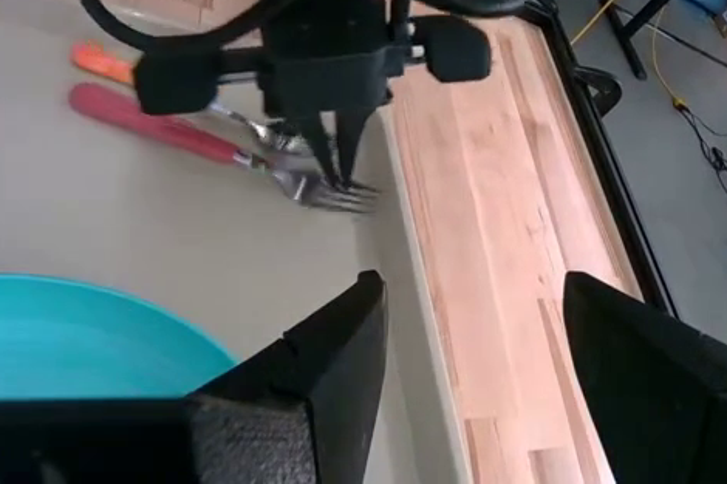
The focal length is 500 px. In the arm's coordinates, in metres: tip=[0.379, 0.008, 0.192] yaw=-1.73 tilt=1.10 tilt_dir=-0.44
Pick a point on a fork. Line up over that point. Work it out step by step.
Fork: at (96, 102)
Where the gripper would land: (260, 463)
Gap right in the picture ≈ -0.141 m
Gap up in the picture ≈ 0.177 m
Picture right, in the arm's axes = (cos(yaw), sin(yaw)) = (cos(-1.73), sin(-1.73)) = (-0.159, -0.987)
Picture up, in the arm's axes = (-sin(yaw), cos(yaw)) = (0.987, -0.159)
Move = gap right × picture right + gap up × picture up = -0.141 × (-0.159, -0.987) + 0.177 × (0.987, -0.159) = (0.197, 0.111) m
Goal = tip + move = (0.379, 0.008) + (0.197, 0.111) = (0.576, 0.119) m
Length of the move = √(0.197² + 0.111²) = 0.226 m
Lined up before the move (within 0.02 m)? 0.226 ≥ 0.02, so no
